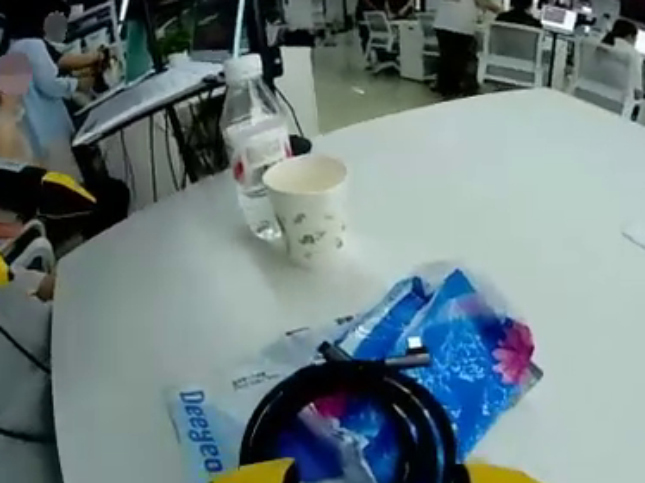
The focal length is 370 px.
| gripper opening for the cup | 5.8 cm |
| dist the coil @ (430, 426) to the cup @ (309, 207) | 17.8 cm |
